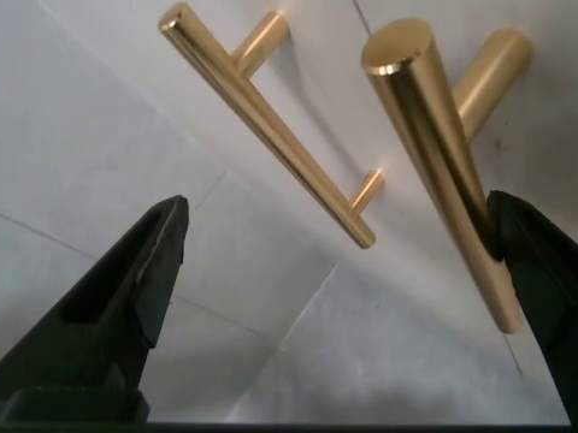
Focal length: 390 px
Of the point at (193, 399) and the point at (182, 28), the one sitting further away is the point at (193, 399).
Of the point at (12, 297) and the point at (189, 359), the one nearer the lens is the point at (12, 297).
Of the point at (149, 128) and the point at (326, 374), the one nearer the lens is the point at (149, 128).
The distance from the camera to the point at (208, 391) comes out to 79.9 cm.
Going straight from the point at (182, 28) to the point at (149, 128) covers 41.9 cm.
